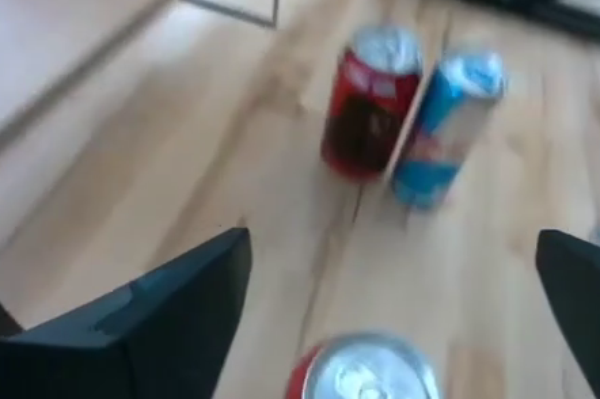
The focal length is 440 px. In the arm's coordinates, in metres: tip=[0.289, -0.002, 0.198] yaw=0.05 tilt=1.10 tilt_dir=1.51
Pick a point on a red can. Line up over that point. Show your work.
Red can: at (361, 382)
Spot straight below the gripper: (336, 364)
Error right in the picture ~ 0.010 m
Error up in the picture ~ -0.006 m
Picture right, in the arm's axes = (cos(yaw), sin(yaw)) = (cos(0.05), sin(0.05)) = (0.999, 0.050)
Picture up, in the arm's axes = (-sin(yaw), cos(yaw)) = (-0.050, 0.999)
Move = error right * picture right + error up * picture up = 0.010 * (0.999, 0.050) + (-0.006) * (-0.050, 0.999) = (0.010, -0.005) m
Goal = tip + move = (0.289, -0.002) + (0.010, -0.005) = (0.299, -0.007) m
Distance to move = sqrt(0.010**2 + (-0.005)**2) = 0.011 m
Lined up before moving (within 0.02 m)? 0.011 < 0.02, so yes
